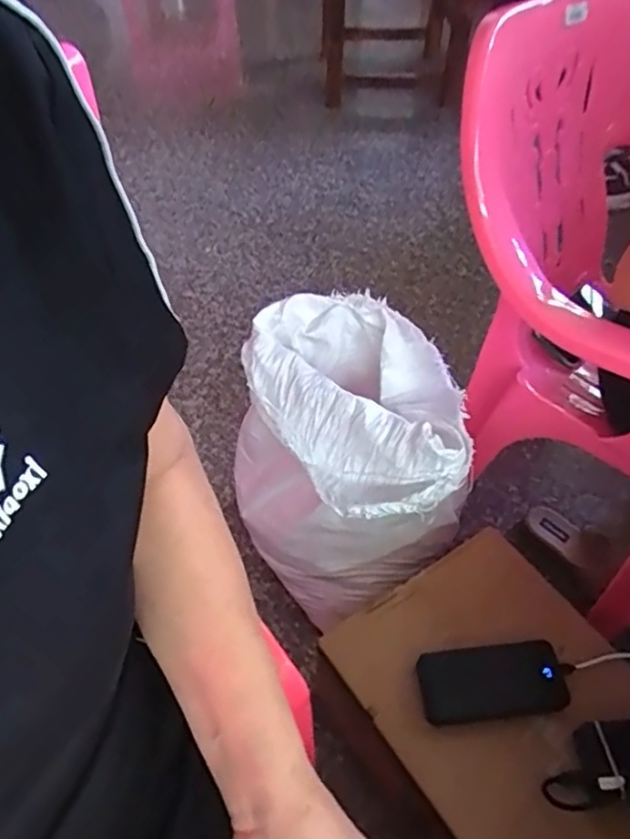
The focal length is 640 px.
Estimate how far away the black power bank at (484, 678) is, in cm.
71.2
